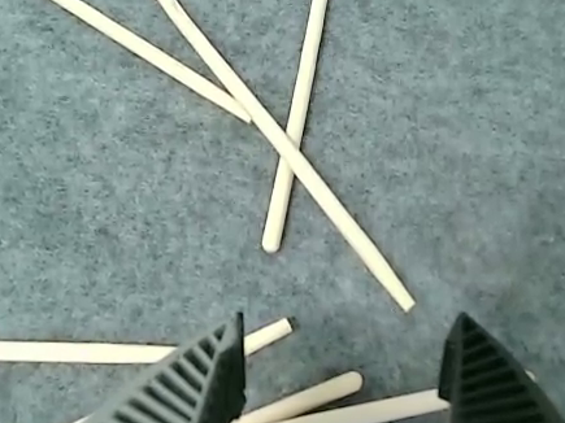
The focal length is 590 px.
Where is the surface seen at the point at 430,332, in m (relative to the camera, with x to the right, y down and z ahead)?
(0.044, 0.036, 0.170)

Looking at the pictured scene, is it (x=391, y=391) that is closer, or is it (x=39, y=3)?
(x=391, y=391)

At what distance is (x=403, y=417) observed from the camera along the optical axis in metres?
0.16

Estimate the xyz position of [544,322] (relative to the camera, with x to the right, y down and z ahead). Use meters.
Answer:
(0.078, 0.033, 0.172)

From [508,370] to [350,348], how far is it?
71mm

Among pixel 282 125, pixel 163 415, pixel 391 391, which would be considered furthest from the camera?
pixel 282 125

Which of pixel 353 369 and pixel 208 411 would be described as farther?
pixel 353 369

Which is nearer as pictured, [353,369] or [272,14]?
[353,369]

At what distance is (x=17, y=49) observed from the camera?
0.21 metres

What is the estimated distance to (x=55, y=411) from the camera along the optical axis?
0.16 metres

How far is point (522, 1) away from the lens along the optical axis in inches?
8.71

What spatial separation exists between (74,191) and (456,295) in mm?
123

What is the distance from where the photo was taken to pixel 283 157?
191 millimetres

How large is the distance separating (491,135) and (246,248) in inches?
3.58

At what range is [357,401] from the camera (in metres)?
0.16

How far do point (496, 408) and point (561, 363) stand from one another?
0.09m

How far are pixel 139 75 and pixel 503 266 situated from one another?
0.14 meters

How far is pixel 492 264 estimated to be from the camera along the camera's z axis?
0.18 metres

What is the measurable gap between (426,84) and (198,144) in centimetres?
8.1

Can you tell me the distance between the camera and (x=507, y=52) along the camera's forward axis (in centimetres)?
21.2

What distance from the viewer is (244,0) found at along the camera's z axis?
220 mm

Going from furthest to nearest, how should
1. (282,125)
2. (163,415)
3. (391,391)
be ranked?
(282,125) > (391,391) > (163,415)

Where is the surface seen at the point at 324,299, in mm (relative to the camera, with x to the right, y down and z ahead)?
(12, 26, 174)
